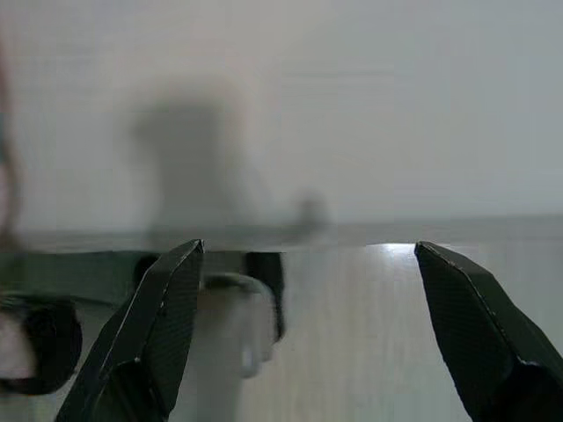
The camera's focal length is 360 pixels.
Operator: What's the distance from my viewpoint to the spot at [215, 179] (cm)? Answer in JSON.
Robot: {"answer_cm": 23.1}
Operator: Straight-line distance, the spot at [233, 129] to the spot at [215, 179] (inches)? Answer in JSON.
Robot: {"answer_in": 1.4}
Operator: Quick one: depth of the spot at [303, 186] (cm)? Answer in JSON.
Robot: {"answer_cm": 22.7}
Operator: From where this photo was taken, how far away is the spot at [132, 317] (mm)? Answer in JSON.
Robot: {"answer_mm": 71}
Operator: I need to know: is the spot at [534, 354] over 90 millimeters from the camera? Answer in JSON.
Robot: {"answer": false}
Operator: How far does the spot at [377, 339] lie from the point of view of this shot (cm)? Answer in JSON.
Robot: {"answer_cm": 64.6}
